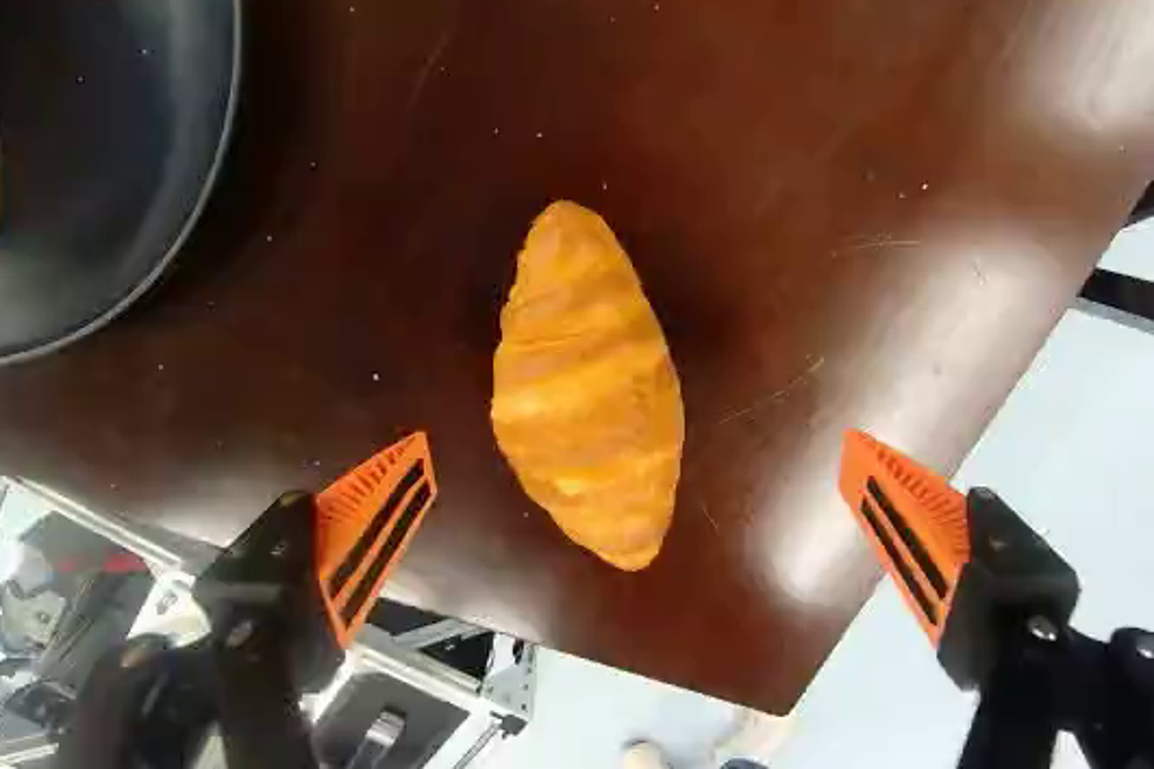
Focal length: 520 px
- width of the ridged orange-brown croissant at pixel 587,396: 6.3 centimetres
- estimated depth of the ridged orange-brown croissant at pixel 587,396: 16.3 centimetres
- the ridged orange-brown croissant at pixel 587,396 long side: 11.3 centimetres
